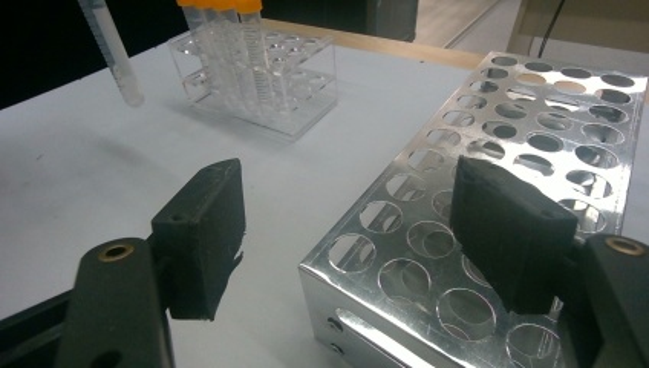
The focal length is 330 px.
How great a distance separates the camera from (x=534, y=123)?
0.192m

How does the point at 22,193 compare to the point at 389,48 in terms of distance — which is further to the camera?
the point at 389,48

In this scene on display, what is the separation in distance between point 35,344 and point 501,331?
0.123m

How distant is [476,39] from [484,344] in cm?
248.2

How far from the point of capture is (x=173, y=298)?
2.91 inches

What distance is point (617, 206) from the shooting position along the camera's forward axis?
0.144 m

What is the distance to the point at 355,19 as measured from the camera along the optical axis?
1.464m

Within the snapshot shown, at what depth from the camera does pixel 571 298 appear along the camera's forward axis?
6.8 cm

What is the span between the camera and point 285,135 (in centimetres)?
32.9

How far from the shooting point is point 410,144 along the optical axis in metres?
0.187

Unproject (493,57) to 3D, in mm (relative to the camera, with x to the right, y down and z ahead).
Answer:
(133, -99, 259)

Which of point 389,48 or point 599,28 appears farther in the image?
point 599,28

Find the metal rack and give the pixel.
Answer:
(489, 154)

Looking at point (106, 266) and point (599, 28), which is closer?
point (106, 266)

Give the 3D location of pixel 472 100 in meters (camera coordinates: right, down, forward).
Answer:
(0.096, -0.054, 0.216)

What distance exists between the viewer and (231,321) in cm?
19.7

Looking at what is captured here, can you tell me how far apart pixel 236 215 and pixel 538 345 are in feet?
0.341

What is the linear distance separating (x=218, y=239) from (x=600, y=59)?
2.274 m
